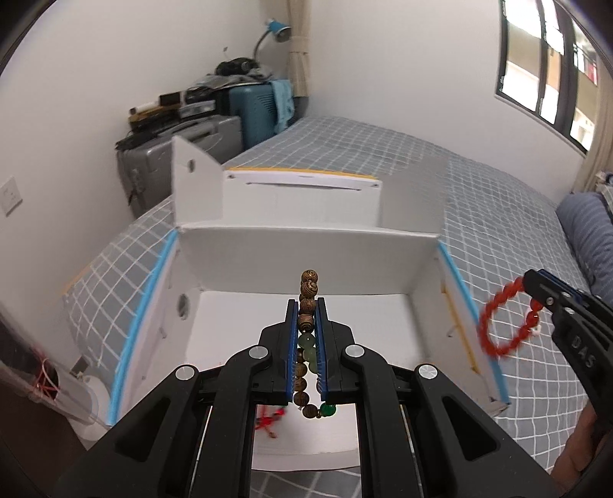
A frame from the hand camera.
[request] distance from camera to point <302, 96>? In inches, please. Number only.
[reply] 40.3
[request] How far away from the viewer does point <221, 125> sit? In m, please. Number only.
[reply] 0.721
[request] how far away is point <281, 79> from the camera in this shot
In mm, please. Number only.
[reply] 965
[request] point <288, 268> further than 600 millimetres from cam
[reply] no
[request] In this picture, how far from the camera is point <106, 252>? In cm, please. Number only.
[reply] 36.7
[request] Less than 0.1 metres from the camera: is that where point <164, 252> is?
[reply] no
